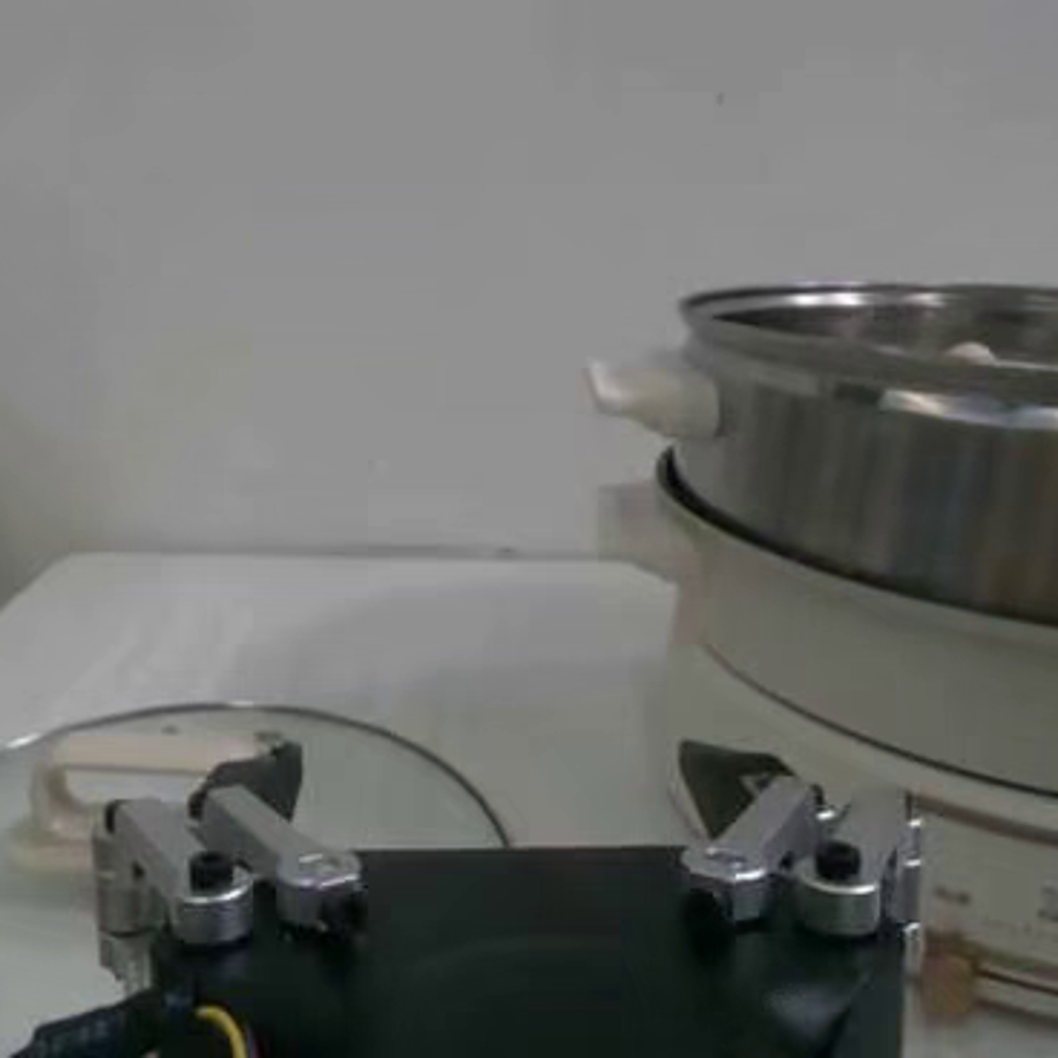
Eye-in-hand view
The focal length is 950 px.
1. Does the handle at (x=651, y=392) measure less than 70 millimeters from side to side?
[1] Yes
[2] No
[1]
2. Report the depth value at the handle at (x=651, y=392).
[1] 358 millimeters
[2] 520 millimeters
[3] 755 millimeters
[1]
